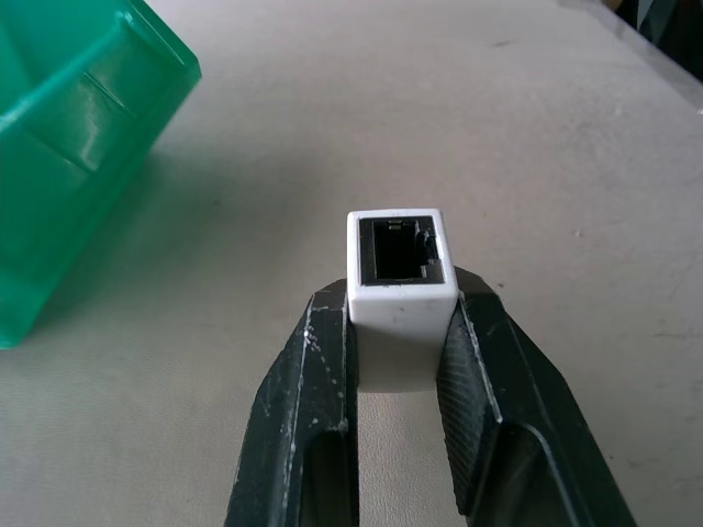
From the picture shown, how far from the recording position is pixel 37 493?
0.088 m

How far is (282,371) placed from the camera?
2.61 inches

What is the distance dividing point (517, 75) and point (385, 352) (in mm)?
215

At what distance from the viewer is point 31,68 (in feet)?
0.532

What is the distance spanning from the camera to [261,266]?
5.25 inches

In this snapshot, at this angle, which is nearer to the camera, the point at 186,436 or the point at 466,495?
the point at 466,495

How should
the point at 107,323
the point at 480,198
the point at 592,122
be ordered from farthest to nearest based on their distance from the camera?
the point at 592,122, the point at 480,198, the point at 107,323

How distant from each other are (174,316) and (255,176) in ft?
0.222

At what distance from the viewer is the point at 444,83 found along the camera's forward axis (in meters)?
0.227

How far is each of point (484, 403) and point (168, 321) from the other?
0.091 metres

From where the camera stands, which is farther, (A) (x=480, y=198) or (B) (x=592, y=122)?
(B) (x=592, y=122)

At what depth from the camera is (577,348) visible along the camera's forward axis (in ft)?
0.381

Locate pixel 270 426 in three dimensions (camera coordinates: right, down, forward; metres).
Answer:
(-0.011, 0.023, 0.060)

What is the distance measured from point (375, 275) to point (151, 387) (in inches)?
2.64

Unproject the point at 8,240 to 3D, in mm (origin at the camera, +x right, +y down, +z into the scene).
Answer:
(-81, -6, 101)

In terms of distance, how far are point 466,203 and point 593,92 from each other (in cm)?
12.9

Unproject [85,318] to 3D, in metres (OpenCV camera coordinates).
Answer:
(-0.073, 0.015, 0.118)

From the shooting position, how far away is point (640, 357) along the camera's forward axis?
115mm

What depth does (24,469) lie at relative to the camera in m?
0.091

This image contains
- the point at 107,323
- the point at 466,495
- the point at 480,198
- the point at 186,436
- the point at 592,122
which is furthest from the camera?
the point at 592,122

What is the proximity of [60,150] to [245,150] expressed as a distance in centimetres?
7.3

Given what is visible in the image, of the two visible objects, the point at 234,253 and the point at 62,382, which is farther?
the point at 234,253

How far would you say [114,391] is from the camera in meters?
0.104
